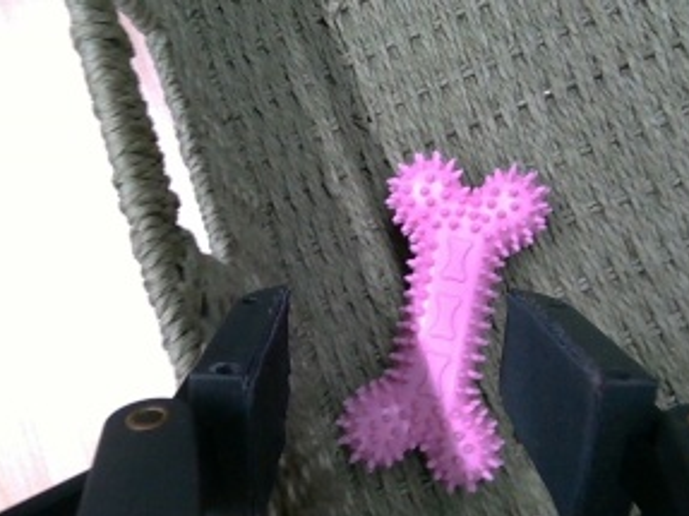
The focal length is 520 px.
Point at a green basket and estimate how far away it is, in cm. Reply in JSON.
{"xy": [678, 145], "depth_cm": 20.1}
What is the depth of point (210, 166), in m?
0.167
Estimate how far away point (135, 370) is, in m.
0.234
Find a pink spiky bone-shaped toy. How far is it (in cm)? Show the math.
Location: (450, 325)
Edge pixels: (419, 449), (469, 184)
Size in the image = sqrt((469 - 419)**2 + (449 - 184)**2) = 270 px
True size ~ 9.5 cm
Distance = focal length * true size / size in the image = 520 * 9.5 / 270 = 18.3 cm
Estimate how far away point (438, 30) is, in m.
0.221
